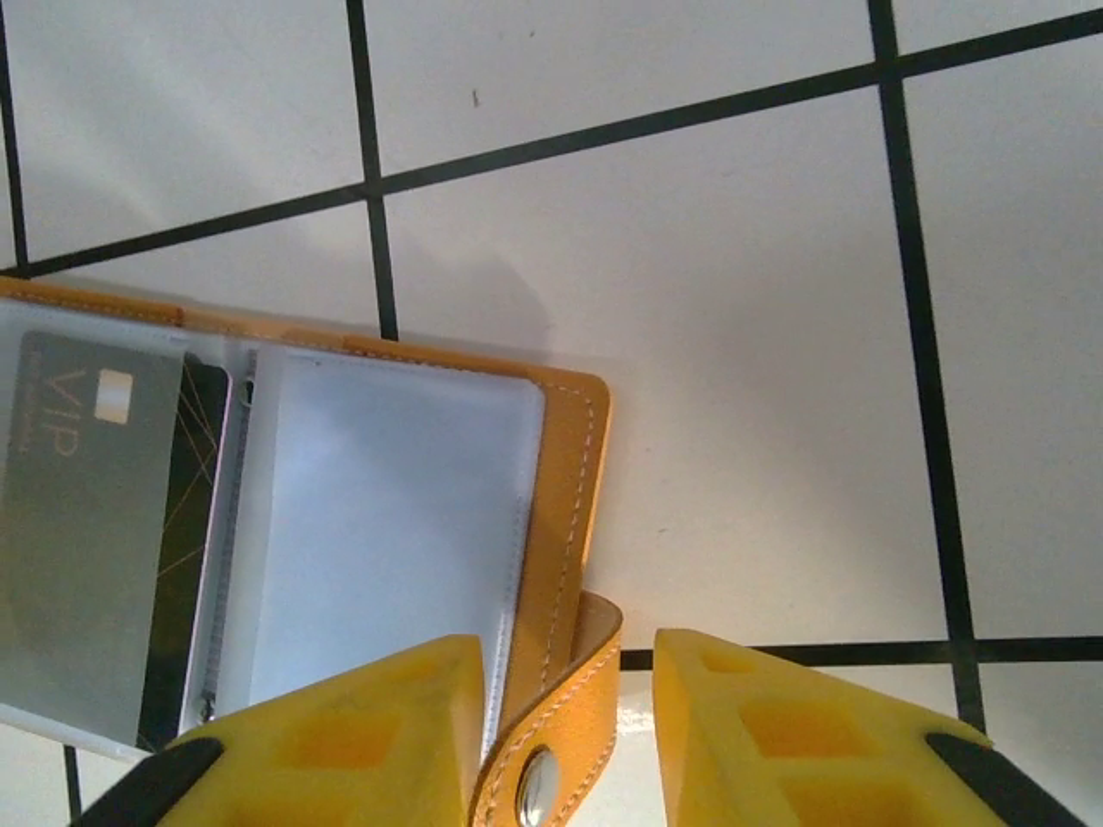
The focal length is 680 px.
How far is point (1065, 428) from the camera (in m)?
0.109
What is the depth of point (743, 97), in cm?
12.2
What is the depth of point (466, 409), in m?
0.137
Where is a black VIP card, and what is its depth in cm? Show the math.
Location: (105, 503)
Edges: (73, 724), (126, 349)
Size in pixels = √((126 - 73)² + (724 - 349)²) = 379 px
Real size ≈ 8.6 cm
Distance from the camera = focal length × real size / size in pixels = 680 × 8.6 / 379 = 15.4 cm
